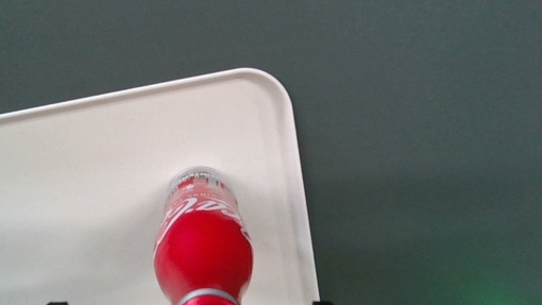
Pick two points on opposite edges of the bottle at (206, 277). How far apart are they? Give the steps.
Actual span: about 4.4 cm
Edges: (156, 277), (250, 277)
Span in the image = 250 - 156 = 94 px
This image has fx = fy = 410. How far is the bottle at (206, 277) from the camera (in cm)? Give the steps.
Depth = focal length * actual span / span in the image = 410 * 4.4 / 94 = 19.2 cm
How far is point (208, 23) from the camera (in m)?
0.289
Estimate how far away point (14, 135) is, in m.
0.296
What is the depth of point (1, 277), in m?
0.322
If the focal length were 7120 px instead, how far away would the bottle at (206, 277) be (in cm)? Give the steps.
Depth = focal length * actual span / span in the image = 7120 * 4.4 / 94 = 333.3 cm
